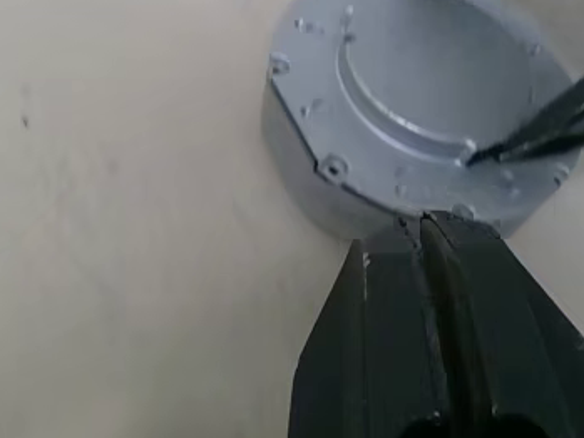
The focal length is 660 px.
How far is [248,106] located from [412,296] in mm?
140

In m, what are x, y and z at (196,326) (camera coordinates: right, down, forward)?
(-0.023, 0.027, 0.171)

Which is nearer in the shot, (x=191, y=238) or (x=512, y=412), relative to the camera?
(x=512, y=412)

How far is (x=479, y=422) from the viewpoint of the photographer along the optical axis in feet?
0.200

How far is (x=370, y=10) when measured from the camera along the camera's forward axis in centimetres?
17.9

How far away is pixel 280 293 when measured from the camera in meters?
0.178

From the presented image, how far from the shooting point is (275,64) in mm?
172

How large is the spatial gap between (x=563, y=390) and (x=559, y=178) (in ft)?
0.378

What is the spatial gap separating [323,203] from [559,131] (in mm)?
61

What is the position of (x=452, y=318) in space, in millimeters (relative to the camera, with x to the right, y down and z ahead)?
(17, 11, 71)

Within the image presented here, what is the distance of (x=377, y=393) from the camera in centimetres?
6.2

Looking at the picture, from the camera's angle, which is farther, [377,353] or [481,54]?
[481,54]

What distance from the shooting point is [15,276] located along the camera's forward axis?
0.170 m

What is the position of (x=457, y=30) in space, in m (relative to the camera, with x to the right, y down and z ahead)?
(0.046, -0.053, 0.179)

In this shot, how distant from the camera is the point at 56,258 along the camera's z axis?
174 mm

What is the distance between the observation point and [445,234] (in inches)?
3.24

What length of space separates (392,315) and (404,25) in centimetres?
12.6

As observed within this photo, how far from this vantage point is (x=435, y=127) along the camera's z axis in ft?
0.535

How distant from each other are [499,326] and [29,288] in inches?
5.25

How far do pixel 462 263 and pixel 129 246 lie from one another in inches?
4.68
